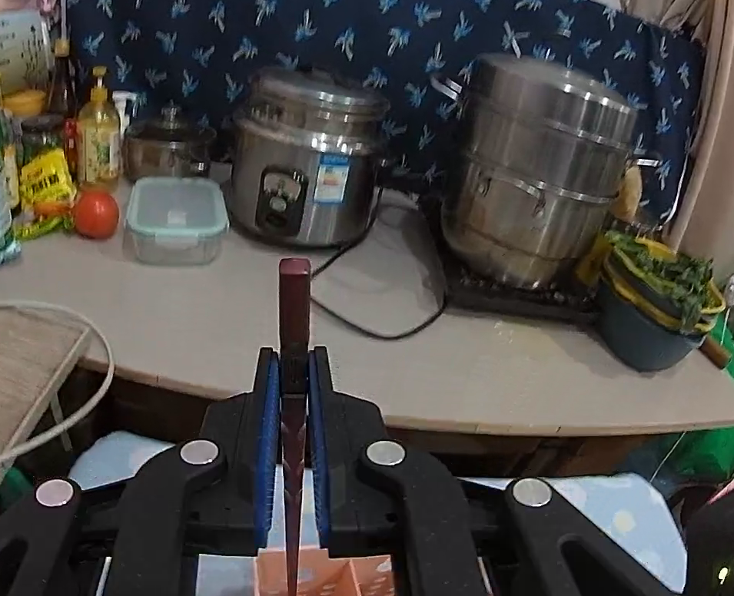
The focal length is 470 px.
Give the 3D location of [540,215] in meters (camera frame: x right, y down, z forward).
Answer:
(0.246, -0.108, 0.625)

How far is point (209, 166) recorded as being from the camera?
33.74 inches

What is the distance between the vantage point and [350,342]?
23.74 inches

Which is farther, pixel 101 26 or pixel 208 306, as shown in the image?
pixel 101 26

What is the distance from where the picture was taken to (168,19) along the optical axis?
30.80 inches

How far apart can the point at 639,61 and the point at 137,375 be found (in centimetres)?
112.2

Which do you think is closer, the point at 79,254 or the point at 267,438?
the point at 267,438

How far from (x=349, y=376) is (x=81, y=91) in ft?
2.71

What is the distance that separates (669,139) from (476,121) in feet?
1.89

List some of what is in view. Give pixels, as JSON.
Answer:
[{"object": "dark red chopstick", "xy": [293, 431]}]

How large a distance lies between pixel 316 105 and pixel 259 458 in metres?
0.63

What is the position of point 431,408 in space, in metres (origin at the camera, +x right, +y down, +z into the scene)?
(0.076, 0.128, 0.535)

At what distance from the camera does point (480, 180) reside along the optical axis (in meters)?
0.66

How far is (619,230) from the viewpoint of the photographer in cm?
80.2

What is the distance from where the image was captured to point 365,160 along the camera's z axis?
2.311 ft

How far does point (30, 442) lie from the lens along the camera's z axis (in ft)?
1.04

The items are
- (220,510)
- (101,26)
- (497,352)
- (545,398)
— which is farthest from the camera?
(101,26)

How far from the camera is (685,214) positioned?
918 millimetres
